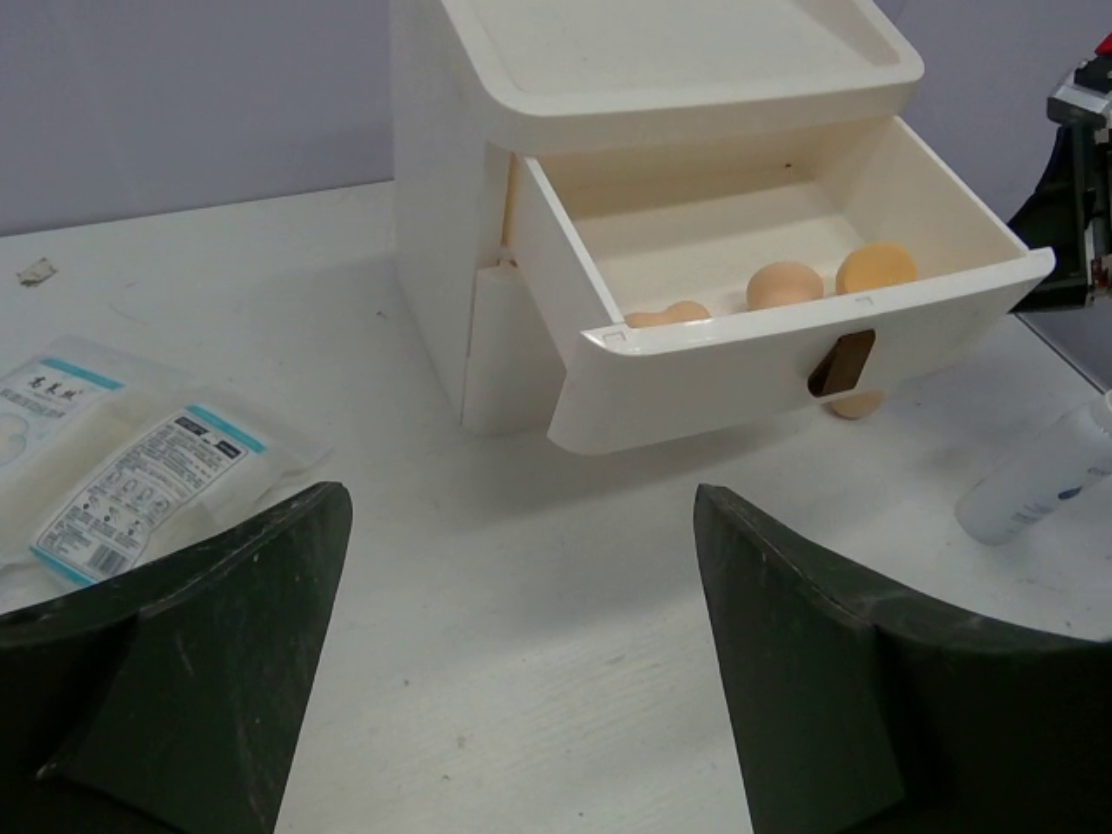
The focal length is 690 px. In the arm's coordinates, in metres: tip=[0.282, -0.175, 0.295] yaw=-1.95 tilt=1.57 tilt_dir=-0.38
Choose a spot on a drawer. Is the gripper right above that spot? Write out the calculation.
Drawer: at (615, 233)
Going straight down, the gripper lands at: (450, 780)
Error right in the picture ≈ 0.063 m
Error up in the picture ≈ 0.257 m
Picture right, in the arm's axes = (cos(yaw), sin(yaw)) = (cos(-1.95), sin(-1.95)) = (-0.370, -0.929)
Picture up, in the arm's axes = (-sin(yaw), cos(yaw)) = (0.929, -0.370)
Move = error right · picture right + error up · picture up = 0.063 · (-0.370, -0.929) + 0.257 · (0.929, -0.370) = (0.215, -0.154) m
Target = tip + move = (0.282, -0.175) + (0.215, -0.154) = (0.497, -0.329) m
Length of the move = √(0.215² + (-0.154)²) = 0.264 m
Lined up (within 0.02 m)? 0.264 ≥ 0.02, so no
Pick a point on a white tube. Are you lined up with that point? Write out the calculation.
White tube: at (1067, 459)
Going straight down, the gripper lands at: (450, 780)
Error right in the picture ≈ 0.369 m
Error up in the picture ≈ 0.175 m
Picture right, in the arm's axes = (cos(yaw), sin(yaw)) = (cos(-1.95), sin(-1.95)) = (-0.370, -0.929)
Picture up, in the arm's axes = (-sin(yaw), cos(yaw)) = (0.929, -0.370)
Move = error right · picture right + error up · picture up = 0.369 · (-0.370, -0.929) + 0.175 · (0.929, -0.370) = (0.026, -0.408) m
Target = tip + move = (0.282, -0.175) + (0.026, -0.408) = (0.308, -0.583) m
Length of the move = √(0.026² + (-0.408)²) = 0.409 m
Lined up (within 0.02 m)? 0.409 ≥ 0.02, so no
